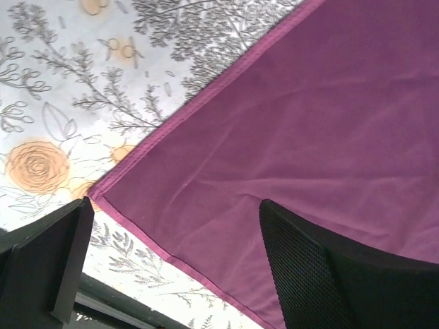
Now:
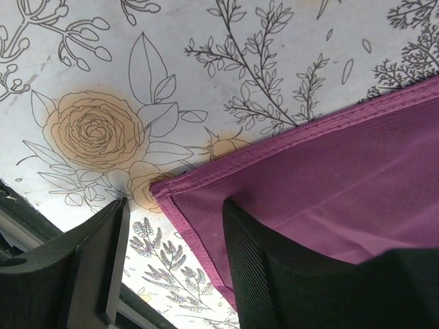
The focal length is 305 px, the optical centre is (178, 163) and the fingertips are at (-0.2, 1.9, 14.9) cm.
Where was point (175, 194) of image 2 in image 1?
[105, 192]
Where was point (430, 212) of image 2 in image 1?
[270, 153]
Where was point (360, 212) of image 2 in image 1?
[229, 168]
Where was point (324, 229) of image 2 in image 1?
[215, 189]
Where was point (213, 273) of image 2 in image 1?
[158, 249]
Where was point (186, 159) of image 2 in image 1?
[101, 167]
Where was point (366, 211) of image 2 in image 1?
[232, 166]
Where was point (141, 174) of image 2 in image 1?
[77, 186]
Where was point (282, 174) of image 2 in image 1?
[165, 159]
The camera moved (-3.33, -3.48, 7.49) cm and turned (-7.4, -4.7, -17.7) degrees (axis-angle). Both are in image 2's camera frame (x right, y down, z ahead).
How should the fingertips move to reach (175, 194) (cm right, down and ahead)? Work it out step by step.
Match in image 1: (105, 192)
Lens distortion: small
With the camera's turn undone = (105, 192) rotated by (7.4, 4.7, 17.7) degrees = (131, 134)
Shift in y = 134 − 194 = -60 px
Pixels from centre = 134 − 163 = -29 px
Depth = (focal length × move down − pixels from centre × move ahead) / shift = (305 × (-3.48) − (-29) × 7.49) / (-60) = (-1061.4 − (-217.21)) / (-60) = -844.19 / (-60) = 14.1 cm
Right of the camera = (x − centre x) × depth / focal length = (175 − 178) × 14.1 / 305 = -0.1 cm
Down from the camera = (y − centre y) × depth / focal length = (194 − 163) × 14.1 / 305 = 1.4 cm
From the fingertips = (right, down, depth) − fingertips = (-0.1, 1.4, 14.1) − (-0.2, 1.9, 14.9) = (0.1, -0.5, -0.8) cm
Between the fingers? yes
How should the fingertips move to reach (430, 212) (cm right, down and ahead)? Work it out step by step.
Match in image 1: (270, 153)
Lens distortion: small
With the camera's turn undone = (270, 153) rotated by (7.4, 4.7, 17.7) degrees = (303, 147)
Shift in x = 303 − 430 = -127 px
Pixels from centre = 303 − 178 = 125 px
Depth = (focal length × move right − pixels from centre × move ahead) / shift = (305 × (-3.33) − 125 × 7.49) / (-127) = (-1015.65 − 936.25) / (-127) = -1951.9 / (-127) = 15.4 cm
Right of the camera ≈ 12.9 cm
Down from the camera ≈ 2.5 cm
From the fingertips = (right, down, depth) − fingertips = (12.9, 2.5, 15.4) − (-0.2, 1.9, 14.9) = (13.1, 0.6, 0.5) cm
Between the fingers? no
